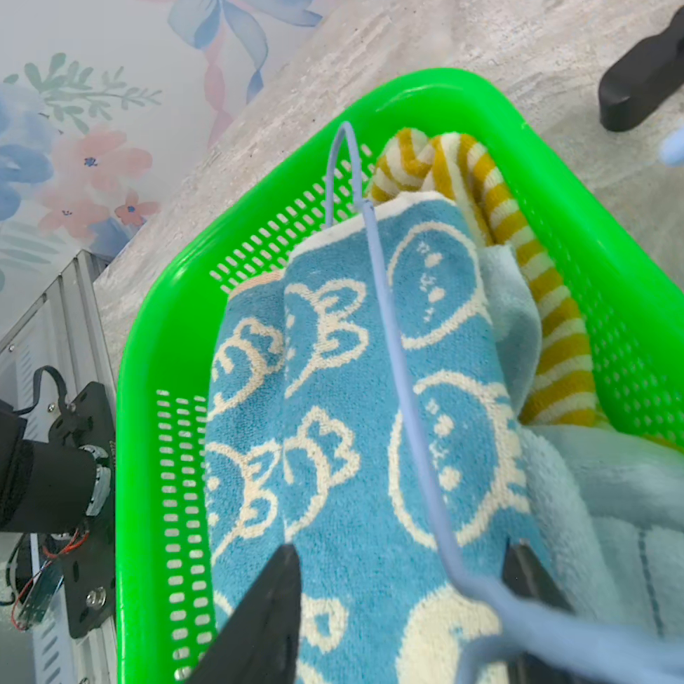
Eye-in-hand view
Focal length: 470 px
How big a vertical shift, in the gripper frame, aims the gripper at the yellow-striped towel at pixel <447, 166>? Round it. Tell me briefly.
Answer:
About 4 centimetres up.
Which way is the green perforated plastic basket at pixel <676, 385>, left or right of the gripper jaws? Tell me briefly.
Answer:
I'm going with right.
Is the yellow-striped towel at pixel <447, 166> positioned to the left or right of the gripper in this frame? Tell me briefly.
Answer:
Right, judging by the image.
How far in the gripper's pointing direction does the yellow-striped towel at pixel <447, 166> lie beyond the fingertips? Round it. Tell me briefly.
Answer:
17 centimetres forward.
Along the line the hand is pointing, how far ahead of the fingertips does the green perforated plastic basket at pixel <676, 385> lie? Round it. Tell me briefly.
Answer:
About 6 centimetres.
